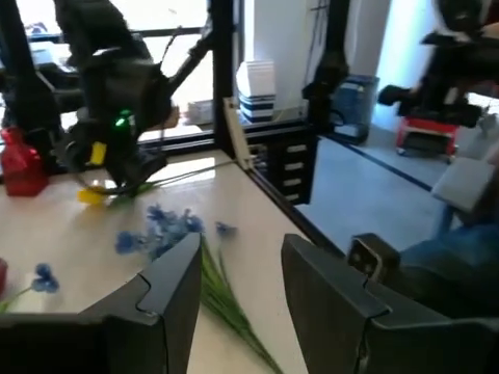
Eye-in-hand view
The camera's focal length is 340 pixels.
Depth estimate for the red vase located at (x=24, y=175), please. 21.7 inches
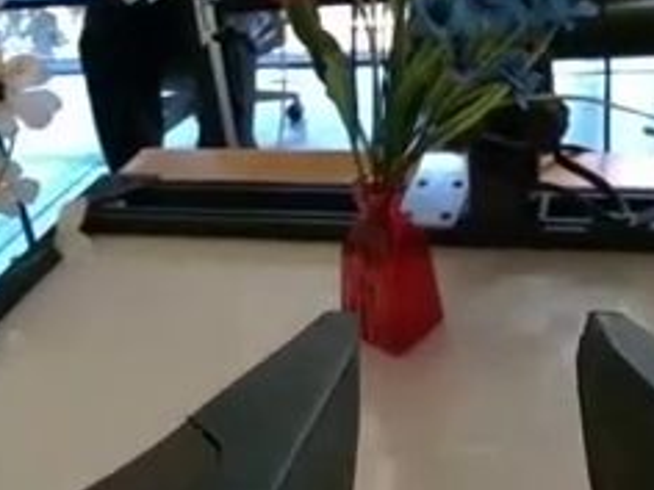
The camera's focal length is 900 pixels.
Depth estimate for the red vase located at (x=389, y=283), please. 22.5 inches
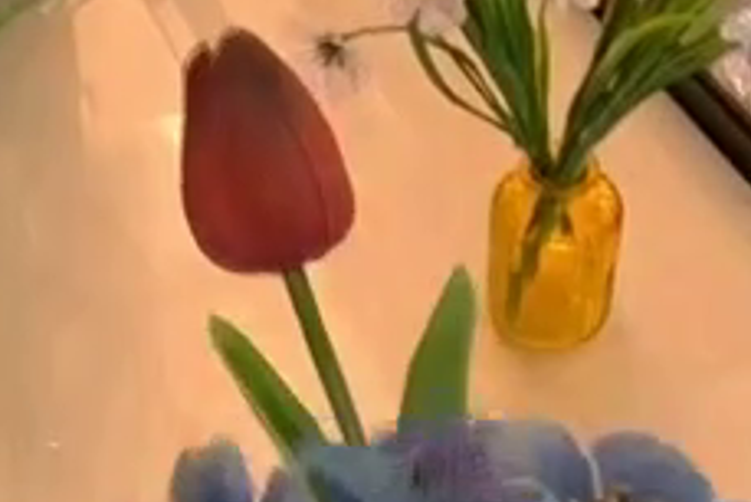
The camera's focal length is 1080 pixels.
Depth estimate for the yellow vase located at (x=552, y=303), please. 20.2 inches
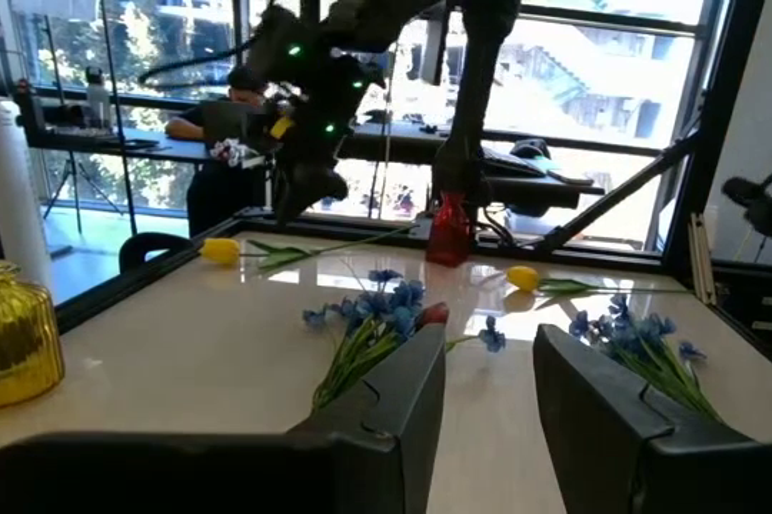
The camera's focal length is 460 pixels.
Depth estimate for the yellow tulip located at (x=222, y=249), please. 23.6 inches
